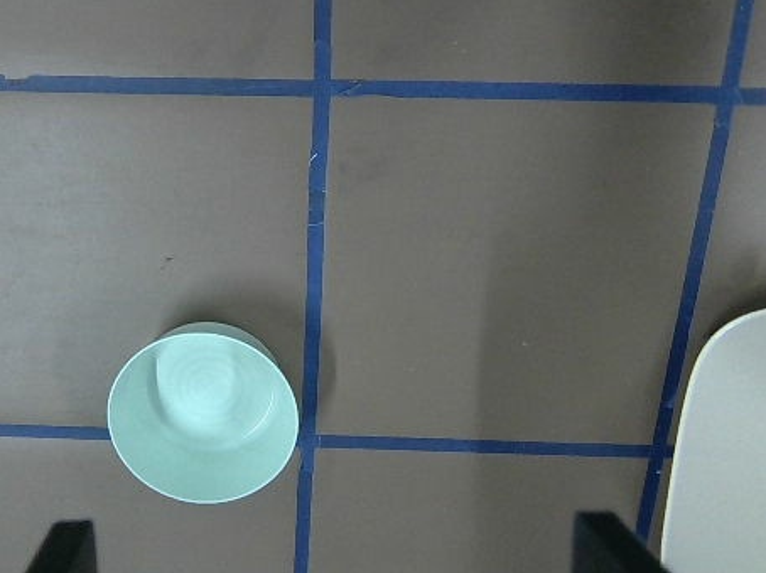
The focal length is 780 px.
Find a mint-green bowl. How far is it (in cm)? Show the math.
Location: (203, 412)
Opposite edges: (156, 340), (249, 495)
Size in the image = sqrt((249 - 156)^2 + (495 - 340)^2) = 181 px
Real size: about 11.5 cm
Distance from the camera = focal length * real size / size in the image = 780 * 11.5 / 181 = 49.6 cm
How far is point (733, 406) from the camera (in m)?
0.501
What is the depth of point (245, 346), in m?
0.468
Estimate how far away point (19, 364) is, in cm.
52.6
